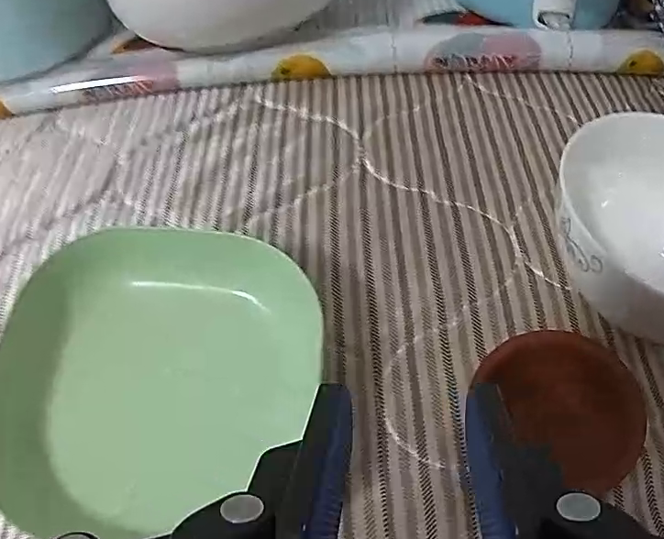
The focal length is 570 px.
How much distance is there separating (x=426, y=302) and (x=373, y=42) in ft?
0.63

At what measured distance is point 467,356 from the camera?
24.5 cm

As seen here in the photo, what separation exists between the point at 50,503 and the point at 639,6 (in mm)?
530

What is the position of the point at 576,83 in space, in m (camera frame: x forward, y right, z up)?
(0.358, 0.171, 0.133)

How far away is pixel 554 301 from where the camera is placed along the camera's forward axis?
10.15 inches

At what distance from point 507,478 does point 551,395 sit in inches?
5.77

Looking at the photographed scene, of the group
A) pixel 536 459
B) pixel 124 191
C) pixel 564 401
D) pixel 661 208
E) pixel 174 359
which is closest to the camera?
pixel 536 459

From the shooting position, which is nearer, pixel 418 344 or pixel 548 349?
pixel 548 349

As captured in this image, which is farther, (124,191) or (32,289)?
(124,191)

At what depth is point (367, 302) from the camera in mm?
266

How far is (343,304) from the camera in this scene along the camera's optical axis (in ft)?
0.88

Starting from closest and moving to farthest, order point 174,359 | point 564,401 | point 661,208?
1. point 564,401
2. point 174,359
3. point 661,208

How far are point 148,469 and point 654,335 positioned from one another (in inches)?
8.60

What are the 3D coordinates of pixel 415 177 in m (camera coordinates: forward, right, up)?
(0.311, 0.047, 0.052)

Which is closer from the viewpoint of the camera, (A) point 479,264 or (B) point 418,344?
(B) point 418,344

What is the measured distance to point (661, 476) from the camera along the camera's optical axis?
0.20 meters

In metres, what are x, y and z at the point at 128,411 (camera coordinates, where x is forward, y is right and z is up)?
(0.227, -0.089, -0.060)

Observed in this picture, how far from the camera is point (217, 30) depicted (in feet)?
1.12

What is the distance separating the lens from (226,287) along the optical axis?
24.9 centimetres

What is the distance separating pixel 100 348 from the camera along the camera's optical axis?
242mm

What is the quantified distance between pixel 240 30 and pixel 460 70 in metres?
0.15

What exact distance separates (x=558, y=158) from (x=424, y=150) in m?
0.08

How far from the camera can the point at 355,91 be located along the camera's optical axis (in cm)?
36.2
